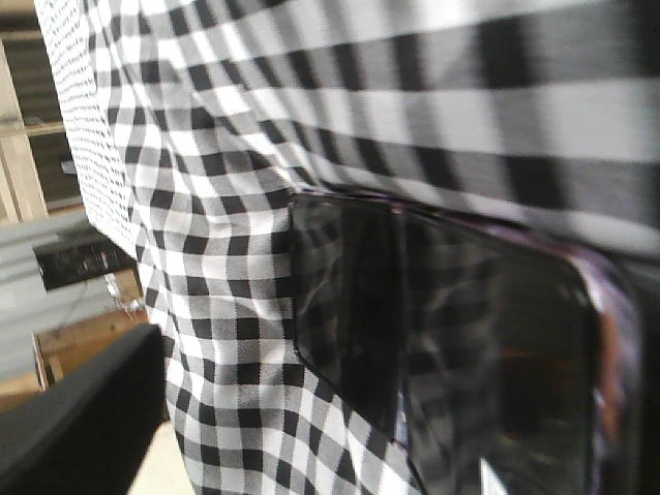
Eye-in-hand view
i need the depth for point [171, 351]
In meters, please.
The camera is 0.264 m from point [171, 351].

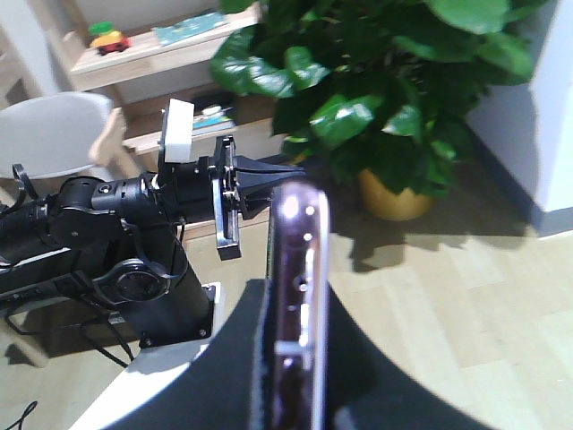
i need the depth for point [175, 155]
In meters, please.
The camera is 0.386 m from point [175, 155].

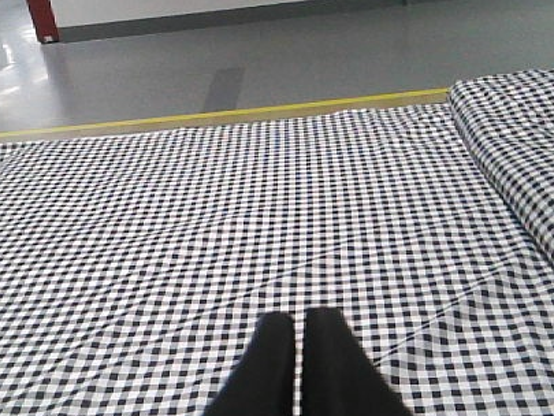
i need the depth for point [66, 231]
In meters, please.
The camera is 1.158 m from point [66, 231].

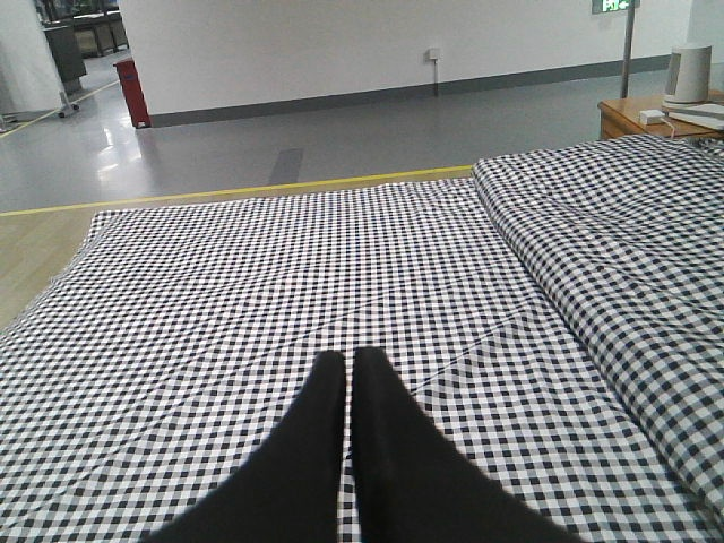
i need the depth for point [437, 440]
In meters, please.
The camera is 0.088 m from point [437, 440].

